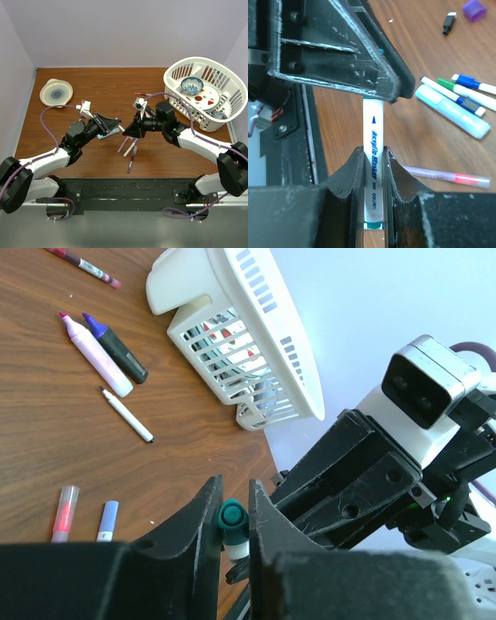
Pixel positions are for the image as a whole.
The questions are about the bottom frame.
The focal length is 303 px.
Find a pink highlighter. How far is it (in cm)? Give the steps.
Position in the image: (97, 356)
Opposite edges: (88, 361), (104, 348)
Span in the image = √((104 − 88)² + (361 − 348)²) = 21 px
True span ≈ 2.2 cm
Distance from the camera = focal length × true span / span in the image = 303 × 2.2 / 21 = 31.7 cm
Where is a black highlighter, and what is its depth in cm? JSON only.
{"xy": [120, 347], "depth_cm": 35.9}
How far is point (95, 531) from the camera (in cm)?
27.8
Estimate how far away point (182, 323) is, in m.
0.453
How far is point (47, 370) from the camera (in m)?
0.285
